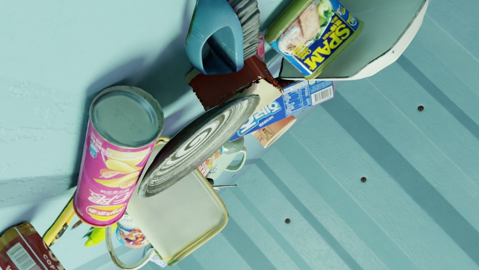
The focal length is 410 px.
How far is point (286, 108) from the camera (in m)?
0.668
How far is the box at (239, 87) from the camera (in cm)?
56.0
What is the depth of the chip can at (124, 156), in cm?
46.1
